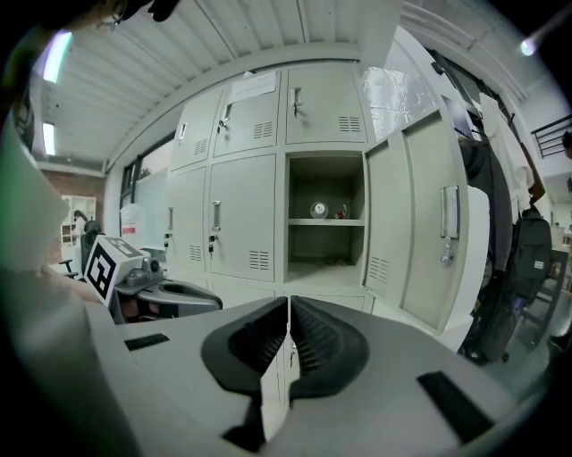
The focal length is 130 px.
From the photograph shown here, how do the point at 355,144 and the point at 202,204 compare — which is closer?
the point at 355,144

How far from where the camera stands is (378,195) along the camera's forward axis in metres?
0.347

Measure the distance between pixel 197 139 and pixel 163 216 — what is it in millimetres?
408

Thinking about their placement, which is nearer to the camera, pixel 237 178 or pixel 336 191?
pixel 237 178

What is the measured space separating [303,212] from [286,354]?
0.697 meters

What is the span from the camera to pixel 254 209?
428 mm

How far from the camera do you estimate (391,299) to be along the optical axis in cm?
26.4

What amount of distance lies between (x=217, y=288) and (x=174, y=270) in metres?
0.276

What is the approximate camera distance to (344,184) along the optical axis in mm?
699

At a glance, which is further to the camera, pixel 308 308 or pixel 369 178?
pixel 369 178

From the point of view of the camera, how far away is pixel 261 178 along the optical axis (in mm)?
419

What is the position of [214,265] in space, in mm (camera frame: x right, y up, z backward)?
(-281, -137, -473)

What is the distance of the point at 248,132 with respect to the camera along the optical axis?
42.3 centimetres

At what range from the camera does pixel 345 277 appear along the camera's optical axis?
0.468m

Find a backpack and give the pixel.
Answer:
(518, 259)

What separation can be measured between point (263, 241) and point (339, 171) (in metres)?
0.434

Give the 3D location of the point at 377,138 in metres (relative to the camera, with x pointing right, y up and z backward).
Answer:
(0.287, 0.294, -0.340)

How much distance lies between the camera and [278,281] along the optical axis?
16.77 inches
